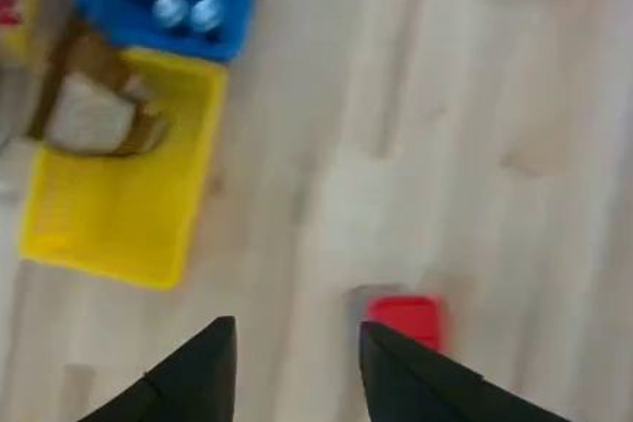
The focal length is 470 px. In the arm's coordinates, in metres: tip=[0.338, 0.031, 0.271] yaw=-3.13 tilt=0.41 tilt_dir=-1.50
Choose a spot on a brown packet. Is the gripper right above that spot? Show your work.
Brown packet: at (95, 120)
Where the gripper would land: (278, 299)
Error right in the image: about -0.114 m
Error up in the image: about 0.112 m
Image right, in the arm's axes = (cos(yaw), sin(yaw)) = (cos(-3.13), sin(-3.13)) = (-1.000, -0.012)
Image up, in the arm's axes = (-sin(yaw), cos(yaw)) = (0.012, -1.000)
Move = error right * image right + error up * image up = -0.114 * (-1.000, -0.012) + 0.112 * (0.012, -1.000) = (0.115, -0.111) m
Goal = tip + move = (0.338, 0.031) + (0.115, -0.111) = (0.453, -0.080) m
Distance to move = sqrt(0.115^2 + (-0.111)^2) = 0.160 m
Lined up (within 0.02 m)? 0.160 >= 0.02, so no
